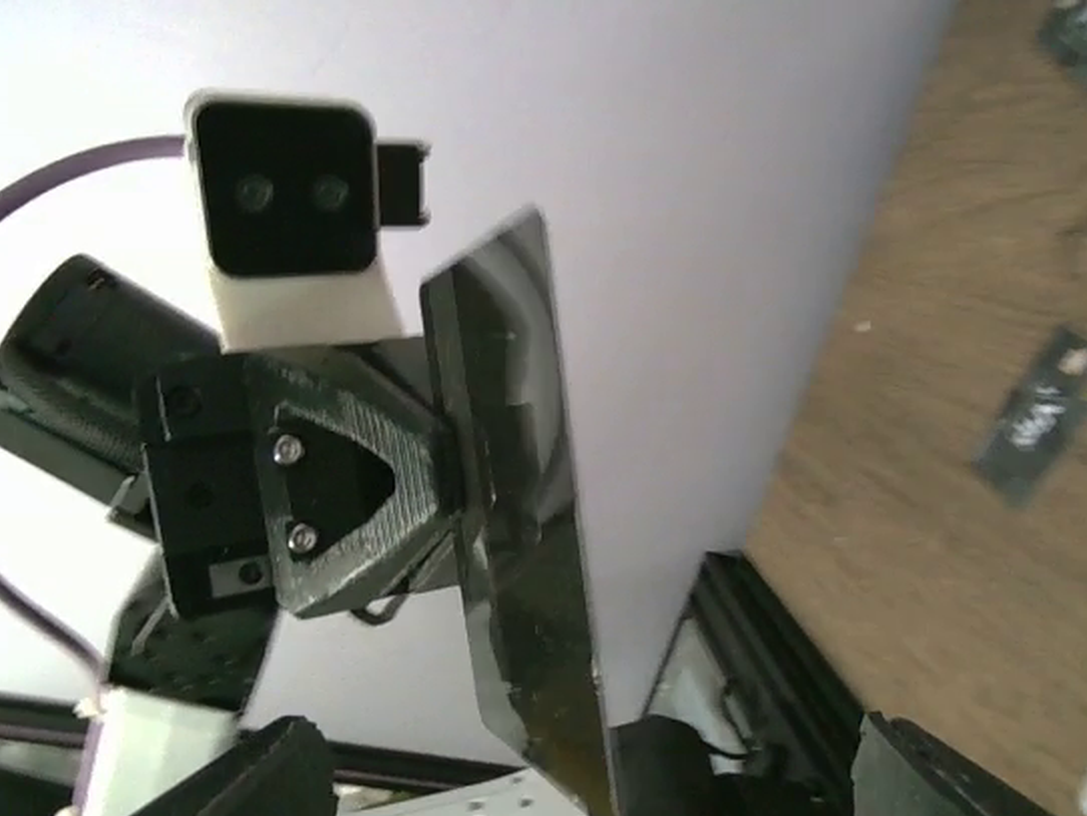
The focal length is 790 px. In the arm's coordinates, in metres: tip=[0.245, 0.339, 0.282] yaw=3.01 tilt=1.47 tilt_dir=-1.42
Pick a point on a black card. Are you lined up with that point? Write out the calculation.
Black card: at (1063, 381)
Where the gripper would land if it went straight down: right of the image
Error right in the image ≈ -0.045 m
Error up in the image ≈ 0.267 m
Image right, in the arm's axes = (cos(yaw), sin(yaw)) = (cos(3.01), sin(3.01)) = (-0.991, 0.131)
Image up, in the arm's axes = (-sin(yaw), cos(yaw)) = (-0.131, -0.991)
Move = error right * image right + error up * image up = -0.045 * (-0.991, 0.131) + 0.267 * (-0.131, -0.991) = (0.010, -0.270) m
Goal = tip + move = (0.245, 0.339) + (0.010, -0.270) = (0.255, 0.069) m
Length of the move = sqrt(0.010^2 + (-0.270)^2) = 0.270 m
Lined up (within 0.02 m)? 0.270 >= 0.02, so no
